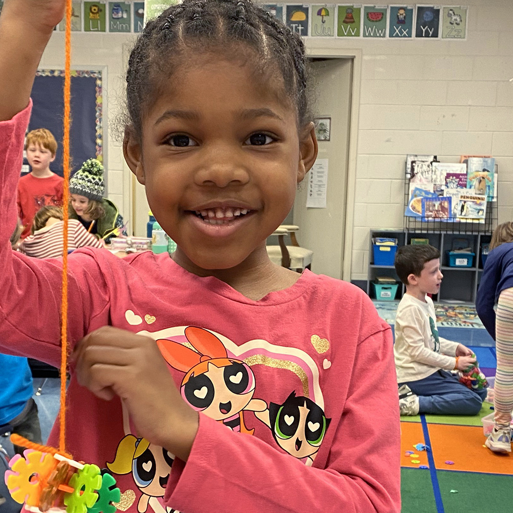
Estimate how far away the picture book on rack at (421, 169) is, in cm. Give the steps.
Edge pixels: (406, 159), (436, 159)
Actual size ≈ 29.4 cm
Apparent size = 436 - 406 = 30 px
Focal length ≈ 730 px
Depth = focal length · actual size / apparent size = 730 · 29.4 / 30 = 715.4 cm
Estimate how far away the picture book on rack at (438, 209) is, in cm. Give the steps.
Edge pixels: (422, 208), (451, 208)
Actual size ≈ 27.9 cm
Apparent size = 451 - 422 = 29 px
Depth = focal length · actual size / apparent size = 730 · 27.9 / 29 = 702.3 cm
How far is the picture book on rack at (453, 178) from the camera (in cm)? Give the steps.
Edge pixels: (431, 177), (467, 177)
Actual size ≈ 34.2 cm
Apparent size = 467 - 431 = 36 px
Depth = focal length · actual size / apparent size = 730 · 34.2 / 36 = 693.5 cm
